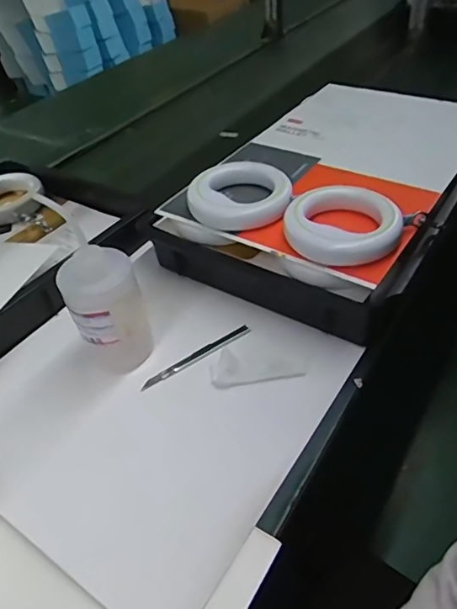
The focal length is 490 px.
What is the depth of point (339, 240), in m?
0.540
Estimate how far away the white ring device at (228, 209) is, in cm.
62.0
